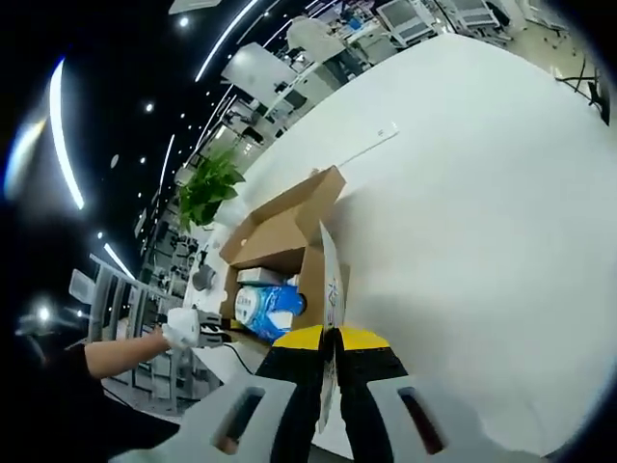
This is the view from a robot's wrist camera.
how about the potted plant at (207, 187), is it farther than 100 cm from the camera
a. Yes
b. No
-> b
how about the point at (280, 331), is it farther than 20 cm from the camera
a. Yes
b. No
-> a
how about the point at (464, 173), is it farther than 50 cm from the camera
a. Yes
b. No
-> b
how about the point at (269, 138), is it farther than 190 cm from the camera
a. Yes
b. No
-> a
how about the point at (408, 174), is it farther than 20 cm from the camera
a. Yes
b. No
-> a
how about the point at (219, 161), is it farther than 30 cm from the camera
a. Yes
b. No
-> a
